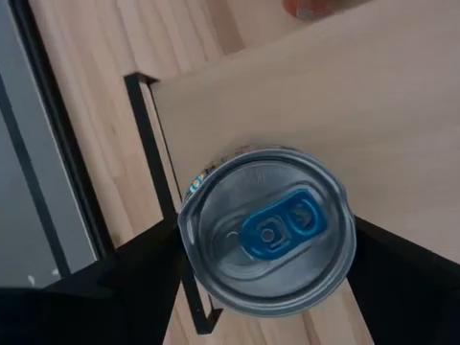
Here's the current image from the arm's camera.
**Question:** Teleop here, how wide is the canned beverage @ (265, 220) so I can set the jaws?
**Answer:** Probably around 4.7 cm.

